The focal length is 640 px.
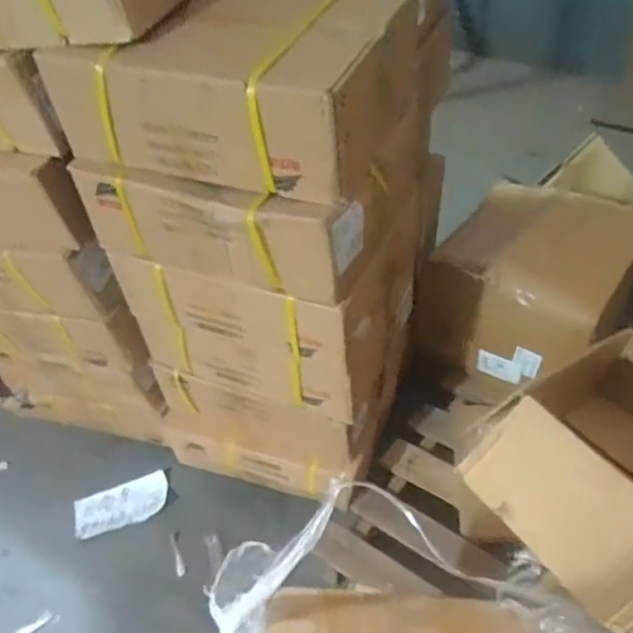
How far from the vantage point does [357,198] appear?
0.906 metres

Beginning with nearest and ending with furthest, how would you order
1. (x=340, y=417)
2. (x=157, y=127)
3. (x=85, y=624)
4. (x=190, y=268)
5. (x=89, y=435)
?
(x=157, y=127) < (x=190, y=268) < (x=340, y=417) < (x=85, y=624) < (x=89, y=435)

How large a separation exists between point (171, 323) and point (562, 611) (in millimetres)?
815

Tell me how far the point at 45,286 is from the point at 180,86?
52.9 centimetres

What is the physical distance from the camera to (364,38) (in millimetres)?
859

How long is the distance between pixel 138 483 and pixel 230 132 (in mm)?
997

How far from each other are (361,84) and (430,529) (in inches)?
36.32

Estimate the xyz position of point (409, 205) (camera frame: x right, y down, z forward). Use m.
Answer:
(0.155, -0.183, 1.071)

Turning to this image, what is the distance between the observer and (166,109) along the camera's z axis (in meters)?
0.900

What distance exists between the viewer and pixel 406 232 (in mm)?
1102

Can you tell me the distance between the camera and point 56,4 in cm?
89.9

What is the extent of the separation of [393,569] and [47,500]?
88.8 cm

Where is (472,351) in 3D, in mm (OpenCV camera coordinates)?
(363, 83, 1473)

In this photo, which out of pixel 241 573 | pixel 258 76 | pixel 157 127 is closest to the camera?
pixel 241 573

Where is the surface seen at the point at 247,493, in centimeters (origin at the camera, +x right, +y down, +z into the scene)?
(-16.3, 41.8, 147.8)

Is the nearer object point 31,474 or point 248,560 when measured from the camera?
point 248,560

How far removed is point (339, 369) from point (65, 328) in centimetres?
59.6

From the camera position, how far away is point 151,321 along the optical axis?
1.220m

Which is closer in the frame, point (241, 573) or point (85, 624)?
point (241, 573)

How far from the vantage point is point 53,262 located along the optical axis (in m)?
1.158

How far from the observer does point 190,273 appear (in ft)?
3.416

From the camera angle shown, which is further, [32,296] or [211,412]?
[211,412]

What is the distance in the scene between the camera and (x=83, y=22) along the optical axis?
907 mm
